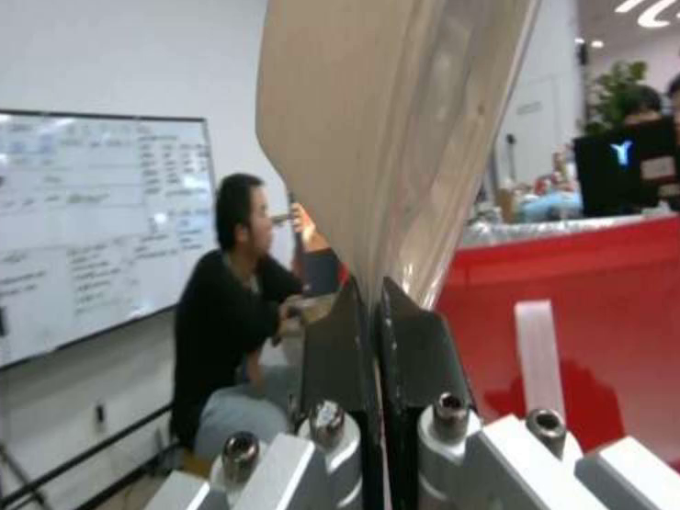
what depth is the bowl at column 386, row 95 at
0.4 ft

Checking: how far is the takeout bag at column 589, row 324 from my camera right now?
1.0 ft

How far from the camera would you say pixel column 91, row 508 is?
7.8 ft

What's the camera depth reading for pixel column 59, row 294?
6.9 ft

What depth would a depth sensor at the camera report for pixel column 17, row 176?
6.6 ft

